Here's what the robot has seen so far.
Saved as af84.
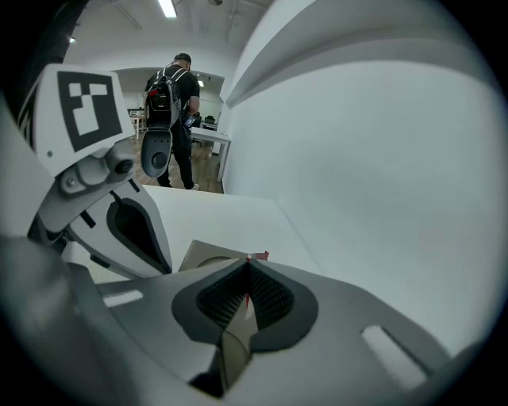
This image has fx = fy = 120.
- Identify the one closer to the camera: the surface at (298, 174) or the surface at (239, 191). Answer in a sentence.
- The surface at (298, 174) is nearer the lens.
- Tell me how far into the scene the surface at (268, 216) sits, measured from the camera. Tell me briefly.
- Looks like 394 millimeters.
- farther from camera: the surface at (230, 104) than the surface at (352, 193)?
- yep
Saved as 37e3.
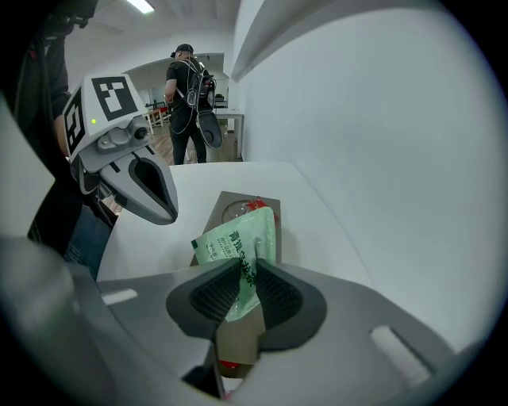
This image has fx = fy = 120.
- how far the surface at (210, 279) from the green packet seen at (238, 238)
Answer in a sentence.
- I get 54 millimeters.
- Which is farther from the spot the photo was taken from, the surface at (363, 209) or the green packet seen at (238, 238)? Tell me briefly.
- the surface at (363, 209)
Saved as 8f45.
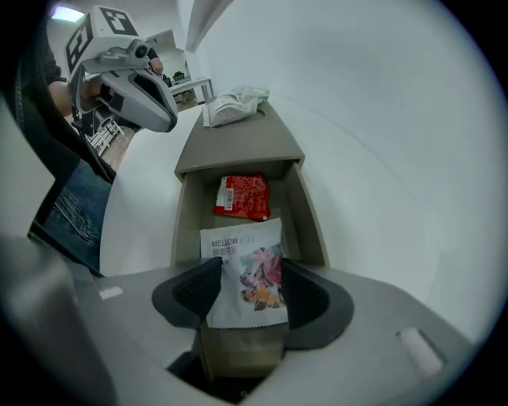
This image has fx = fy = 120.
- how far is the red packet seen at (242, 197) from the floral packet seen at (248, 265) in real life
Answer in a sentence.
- I'd say 71 millimeters.
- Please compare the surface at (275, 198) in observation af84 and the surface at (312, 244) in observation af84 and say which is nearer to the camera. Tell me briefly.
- Should be the surface at (312, 244) in observation af84.
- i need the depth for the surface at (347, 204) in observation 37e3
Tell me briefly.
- Close to 266 millimeters.
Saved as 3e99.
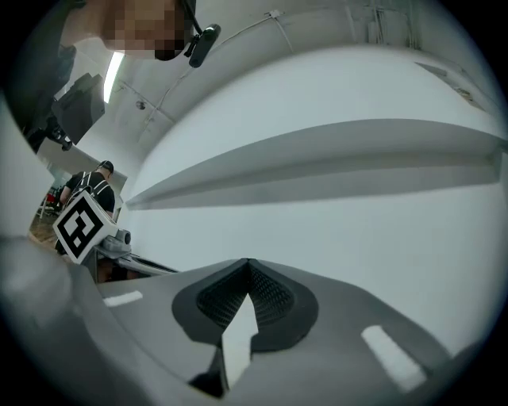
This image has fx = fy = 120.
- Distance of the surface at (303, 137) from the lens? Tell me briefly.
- About 338 millimeters from the camera.
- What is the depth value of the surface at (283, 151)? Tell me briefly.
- Depth: 407 millimeters.
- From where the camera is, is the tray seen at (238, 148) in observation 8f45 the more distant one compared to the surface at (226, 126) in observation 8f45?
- nope
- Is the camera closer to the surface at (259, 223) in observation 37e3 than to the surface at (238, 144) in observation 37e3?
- yep
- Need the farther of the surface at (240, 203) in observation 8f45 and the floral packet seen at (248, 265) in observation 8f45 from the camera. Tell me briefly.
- The surface at (240, 203) in observation 8f45.
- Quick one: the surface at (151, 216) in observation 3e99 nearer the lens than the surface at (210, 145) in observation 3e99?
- nope
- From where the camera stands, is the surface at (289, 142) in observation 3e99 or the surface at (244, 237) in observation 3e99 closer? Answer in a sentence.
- The surface at (289, 142) in observation 3e99 is in front.
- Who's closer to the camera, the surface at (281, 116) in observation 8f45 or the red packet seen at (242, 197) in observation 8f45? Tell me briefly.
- the red packet seen at (242, 197) in observation 8f45
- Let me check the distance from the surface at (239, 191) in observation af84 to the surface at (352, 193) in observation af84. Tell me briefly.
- Roughly 863 millimeters in a straight line.
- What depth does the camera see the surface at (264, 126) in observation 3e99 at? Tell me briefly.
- Roughly 412 millimeters from the viewpoint.
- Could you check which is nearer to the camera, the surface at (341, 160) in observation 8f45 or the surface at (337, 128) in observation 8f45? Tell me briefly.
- Going with the surface at (341, 160) in observation 8f45.
